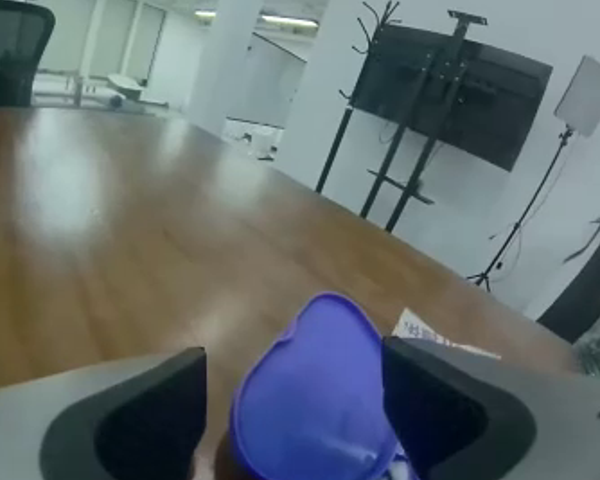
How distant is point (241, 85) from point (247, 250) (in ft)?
8.680

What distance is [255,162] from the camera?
0.548 m

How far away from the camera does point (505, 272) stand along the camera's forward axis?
64.27 inches

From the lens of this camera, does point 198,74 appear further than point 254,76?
No

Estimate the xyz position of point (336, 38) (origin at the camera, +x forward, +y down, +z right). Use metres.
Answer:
(2.008, -1.765, 0.330)

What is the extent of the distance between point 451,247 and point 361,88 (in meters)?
1.282

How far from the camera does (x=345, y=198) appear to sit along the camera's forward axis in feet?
7.375

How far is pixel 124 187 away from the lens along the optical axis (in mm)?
281

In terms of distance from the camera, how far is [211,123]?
6.028 feet

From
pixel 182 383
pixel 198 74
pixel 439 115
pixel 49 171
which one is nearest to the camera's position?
pixel 182 383

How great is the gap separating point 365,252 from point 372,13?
8.018 ft

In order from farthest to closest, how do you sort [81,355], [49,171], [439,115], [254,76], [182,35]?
1. [182,35]
2. [254,76]
3. [439,115]
4. [49,171]
5. [81,355]

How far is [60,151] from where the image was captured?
293 mm

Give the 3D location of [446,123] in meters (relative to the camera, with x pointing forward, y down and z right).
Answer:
(1.470, -0.712, 0.913)

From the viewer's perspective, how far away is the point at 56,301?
0.135 m

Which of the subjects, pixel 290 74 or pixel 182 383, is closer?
pixel 182 383

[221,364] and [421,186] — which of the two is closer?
[221,364]

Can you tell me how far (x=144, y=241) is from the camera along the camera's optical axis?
0.217m

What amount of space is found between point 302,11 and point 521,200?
4.379 meters

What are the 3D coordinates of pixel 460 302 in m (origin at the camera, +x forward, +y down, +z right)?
(0.311, 0.082, 0.201)

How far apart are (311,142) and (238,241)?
224.7 cm

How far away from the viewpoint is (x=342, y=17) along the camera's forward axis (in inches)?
76.08

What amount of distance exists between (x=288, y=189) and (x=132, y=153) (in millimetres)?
265
